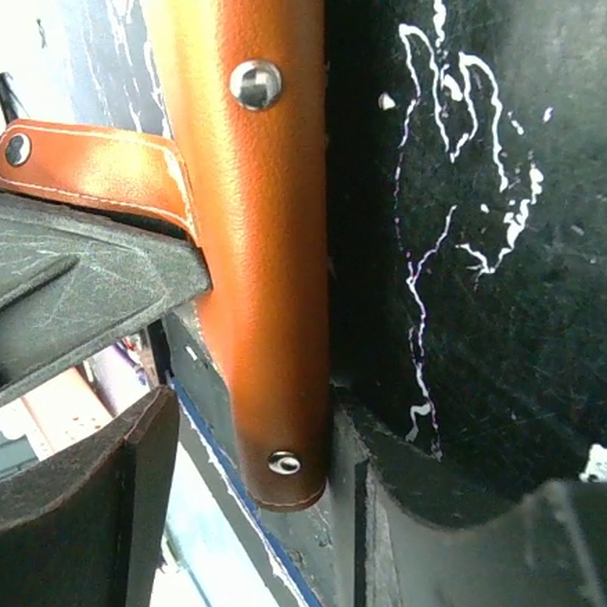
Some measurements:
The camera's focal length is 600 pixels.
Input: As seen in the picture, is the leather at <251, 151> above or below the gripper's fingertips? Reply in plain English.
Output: The leather at <251, 151> appears above the gripper's fingertips in the picture.
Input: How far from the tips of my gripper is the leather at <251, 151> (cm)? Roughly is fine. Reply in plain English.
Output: The Euclidean distance from the gripper fingertips to the leather at <251, 151> is 7 centimeters.
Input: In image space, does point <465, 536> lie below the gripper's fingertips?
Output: Yes.
